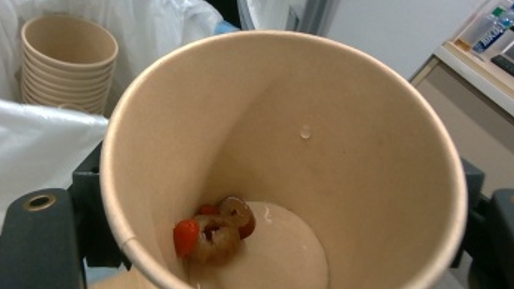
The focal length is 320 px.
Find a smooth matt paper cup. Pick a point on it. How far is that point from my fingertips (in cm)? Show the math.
Where the fingertips would meet: at (258, 131), depth ~ 11.2 cm
Smooth matt paper cup: at (334, 128), depth ~ 10.8 cm
Ahead = object depth - fingertip depth = 10.8 - 11.2 = -0.4 cm
Right of the fingertips ~ 2.5 cm
Down from the fingertips ~ -0.1 cm
Straight-line distance = sqrt(ahead**2 + right**2 + down**2) = sqrt((-0.4)**2 + 2.5**2 + (-0.1)**2) = 2.5 cm
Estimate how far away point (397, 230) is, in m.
0.081
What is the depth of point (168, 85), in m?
0.088
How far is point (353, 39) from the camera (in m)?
1.526
